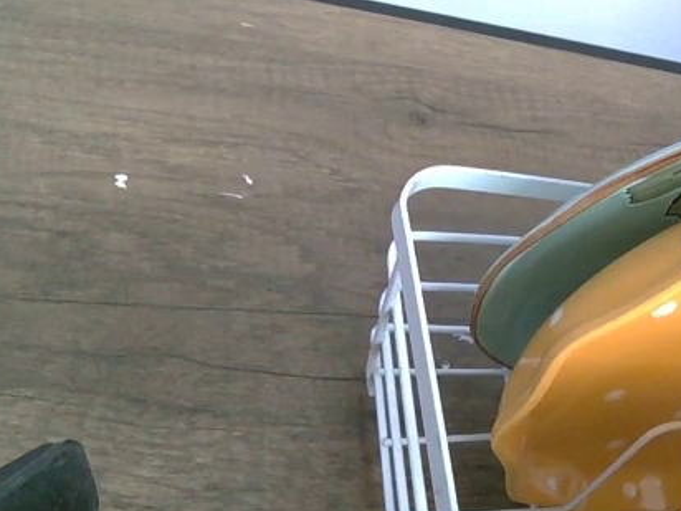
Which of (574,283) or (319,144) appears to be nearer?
(574,283)

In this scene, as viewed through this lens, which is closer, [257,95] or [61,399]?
[61,399]

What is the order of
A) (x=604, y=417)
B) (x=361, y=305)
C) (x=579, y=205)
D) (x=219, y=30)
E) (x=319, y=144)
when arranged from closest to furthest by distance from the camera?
(x=579, y=205), (x=604, y=417), (x=361, y=305), (x=319, y=144), (x=219, y=30)

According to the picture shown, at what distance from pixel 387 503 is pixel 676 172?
0.169 meters

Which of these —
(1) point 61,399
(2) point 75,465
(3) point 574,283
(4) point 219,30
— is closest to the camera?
(2) point 75,465

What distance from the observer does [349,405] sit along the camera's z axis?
290mm

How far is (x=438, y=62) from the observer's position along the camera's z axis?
16.80 inches

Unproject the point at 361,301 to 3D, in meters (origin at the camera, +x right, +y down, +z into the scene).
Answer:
(0.011, 0.023, 0.319)

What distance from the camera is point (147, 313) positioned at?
0.951ft

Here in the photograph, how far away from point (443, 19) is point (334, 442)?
33.4 cm

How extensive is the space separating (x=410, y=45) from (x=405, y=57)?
13 mm

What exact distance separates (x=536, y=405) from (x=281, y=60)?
0.876ft

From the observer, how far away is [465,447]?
11.48 inches

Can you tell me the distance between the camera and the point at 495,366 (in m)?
0.317

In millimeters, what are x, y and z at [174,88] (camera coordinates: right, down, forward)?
(-91, -92, 360)

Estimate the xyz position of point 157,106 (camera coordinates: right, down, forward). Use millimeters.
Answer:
(-97, -80, 351)

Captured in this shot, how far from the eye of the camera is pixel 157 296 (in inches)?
11.62

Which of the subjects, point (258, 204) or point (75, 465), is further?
point (258, 204)

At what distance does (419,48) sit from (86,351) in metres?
0.283

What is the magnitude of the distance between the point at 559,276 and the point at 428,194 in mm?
162

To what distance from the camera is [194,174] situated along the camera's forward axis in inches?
13.14

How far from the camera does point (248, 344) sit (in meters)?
0.293

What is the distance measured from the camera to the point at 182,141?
0.343 m
